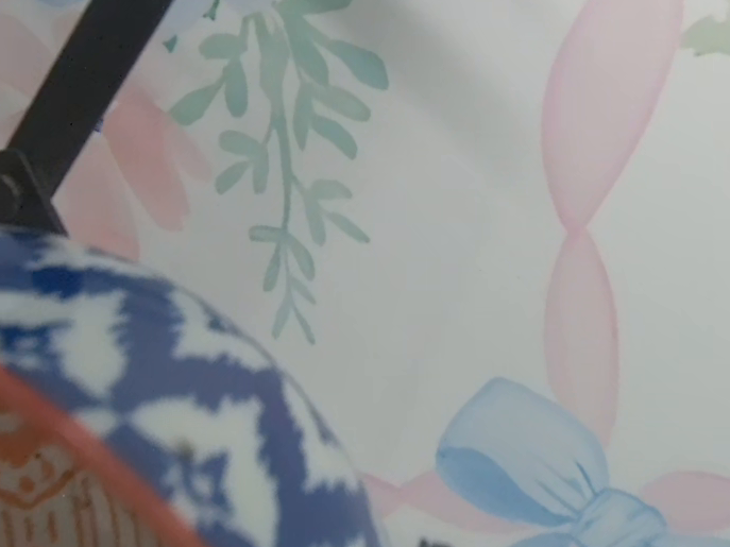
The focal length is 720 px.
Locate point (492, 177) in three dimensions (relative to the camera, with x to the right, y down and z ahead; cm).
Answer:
(4.4, -3.2, 24.1)

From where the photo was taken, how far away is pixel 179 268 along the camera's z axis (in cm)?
27.0

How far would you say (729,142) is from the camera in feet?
0.736

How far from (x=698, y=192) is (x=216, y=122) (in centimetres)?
16.6

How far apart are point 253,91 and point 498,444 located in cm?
15.0

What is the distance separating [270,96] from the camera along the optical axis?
0.245 m

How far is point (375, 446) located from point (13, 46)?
7.54 inches

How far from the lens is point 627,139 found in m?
0.230

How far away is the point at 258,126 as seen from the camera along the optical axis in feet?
0.817

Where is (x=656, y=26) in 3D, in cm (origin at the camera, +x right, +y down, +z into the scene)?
(9.3, -7.5, 21.7)

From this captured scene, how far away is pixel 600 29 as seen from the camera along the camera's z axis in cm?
22.0

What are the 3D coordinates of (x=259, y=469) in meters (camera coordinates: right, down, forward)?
(-0.010, 0.016, 0.069)

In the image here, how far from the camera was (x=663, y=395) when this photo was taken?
0.256 m

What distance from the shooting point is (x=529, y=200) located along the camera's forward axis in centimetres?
24.1

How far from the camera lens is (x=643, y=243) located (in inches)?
9.44
